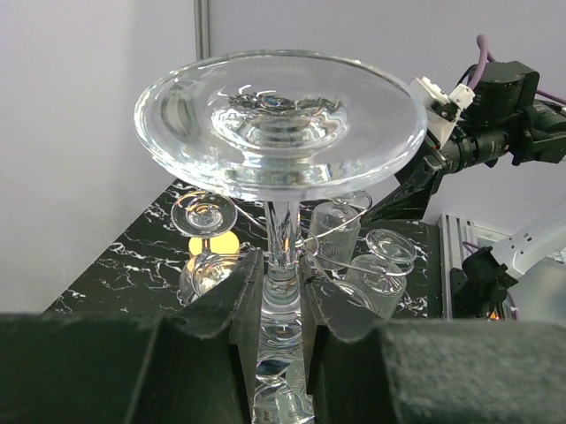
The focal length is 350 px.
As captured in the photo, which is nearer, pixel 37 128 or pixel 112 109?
pixel 37 128

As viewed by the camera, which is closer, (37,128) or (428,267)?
(37,128)

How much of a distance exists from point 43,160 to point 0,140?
3.02 inches

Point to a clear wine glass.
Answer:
(282, 118)

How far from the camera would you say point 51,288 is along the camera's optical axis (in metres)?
0.638

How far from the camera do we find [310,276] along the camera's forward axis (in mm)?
111

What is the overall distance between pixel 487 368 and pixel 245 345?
0.064 m

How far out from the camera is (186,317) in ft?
0.252

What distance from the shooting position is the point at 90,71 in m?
0.584

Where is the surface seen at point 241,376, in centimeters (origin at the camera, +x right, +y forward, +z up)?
(-1.0, 7.8, -3.7)

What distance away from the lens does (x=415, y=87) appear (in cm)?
37.0

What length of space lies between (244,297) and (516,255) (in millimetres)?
684

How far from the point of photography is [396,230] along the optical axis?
91.6 centimetres

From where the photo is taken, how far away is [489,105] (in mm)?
391

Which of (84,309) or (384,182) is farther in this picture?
(384,182)

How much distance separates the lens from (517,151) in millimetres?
431

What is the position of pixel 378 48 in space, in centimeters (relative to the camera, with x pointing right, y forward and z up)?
(21.5, 77.9, 38.0)

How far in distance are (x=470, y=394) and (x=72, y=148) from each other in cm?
69.6
